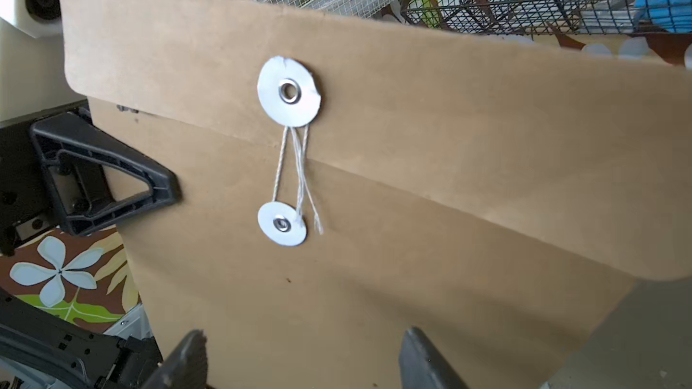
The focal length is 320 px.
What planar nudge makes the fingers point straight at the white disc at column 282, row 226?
0.4 inches left and 0.1 inches up
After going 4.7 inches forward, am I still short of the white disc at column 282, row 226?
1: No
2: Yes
1: No
